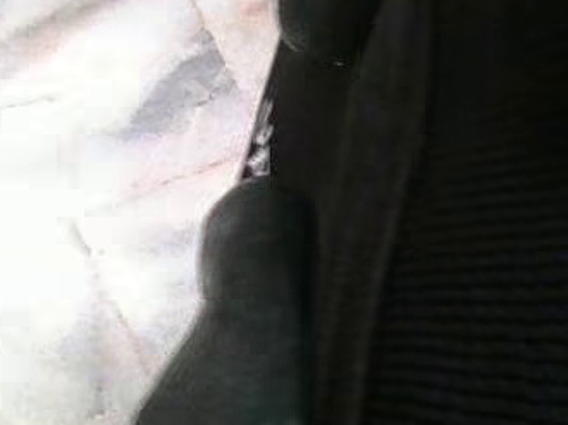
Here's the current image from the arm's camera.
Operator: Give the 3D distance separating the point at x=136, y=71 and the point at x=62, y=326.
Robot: 366 mm
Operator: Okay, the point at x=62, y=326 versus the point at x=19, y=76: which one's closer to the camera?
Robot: the point at x=62, y=326
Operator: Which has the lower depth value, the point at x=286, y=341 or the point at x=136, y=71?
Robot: the point at x=286, y=341
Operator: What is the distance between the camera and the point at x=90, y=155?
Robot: 895 mm
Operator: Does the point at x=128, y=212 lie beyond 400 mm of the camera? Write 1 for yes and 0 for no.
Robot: 1
